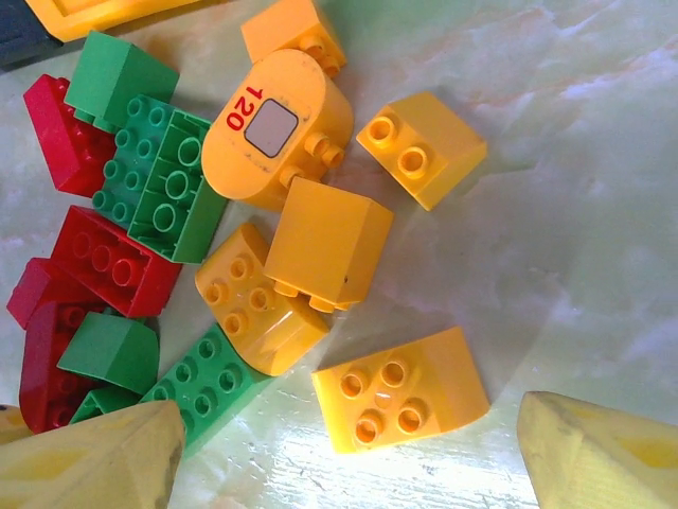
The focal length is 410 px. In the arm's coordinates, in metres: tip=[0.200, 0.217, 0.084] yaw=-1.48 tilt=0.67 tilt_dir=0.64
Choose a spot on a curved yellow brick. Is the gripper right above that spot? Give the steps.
Curved yellow brick: at (403, 393)
Spot straight below the gripper: (409, 377)
Error right in the picture ≈ -0.003 m
Error up in the picture ≈ -0.006 m
Picture right, in the arm's axes = (cos(yaw), sin(yaw)) = (cos(-1.48), sin(-1.48)) = (0.091, -0.996)
Picture up, in the arm's axes = (-sin(yaw), cos(yaw)) = (0.996, 0.091)
Move = error right · picture right + error up · picture up = -0.003 · (0.091, -0.996) + (-0.006) · (0.996, 0.091) = (-0.006, 0.002) m
Target = tip + move = (0.200, 0.217) + (-0.006, 0.002) = (0.194, 0.219) m
Length of the move = √((-0.006)² + 0.002²) = 0.006 m
Lined up (within 0.02 m)? 0.006 < 0.02, so yes
